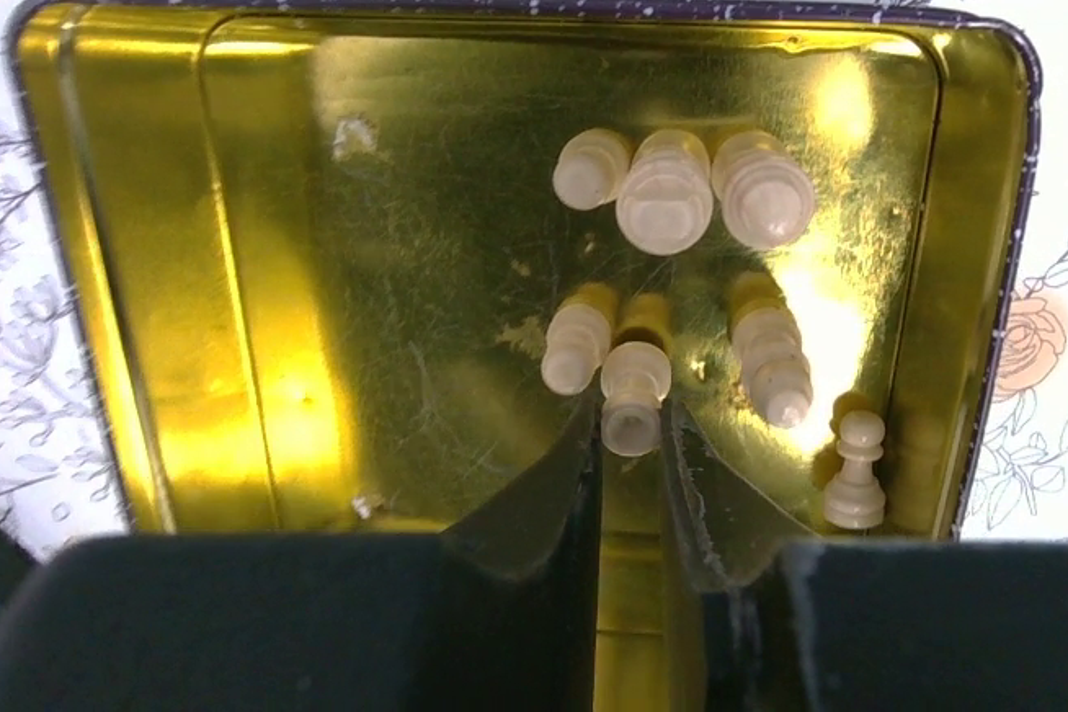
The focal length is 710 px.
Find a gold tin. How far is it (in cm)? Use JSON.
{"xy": [330, 253], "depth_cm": 17.8}
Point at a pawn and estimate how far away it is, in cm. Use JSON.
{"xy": [854, 498], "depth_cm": 17.7}
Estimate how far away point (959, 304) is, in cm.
14.3
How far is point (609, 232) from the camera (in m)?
0.172
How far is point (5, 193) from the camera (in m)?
0.181
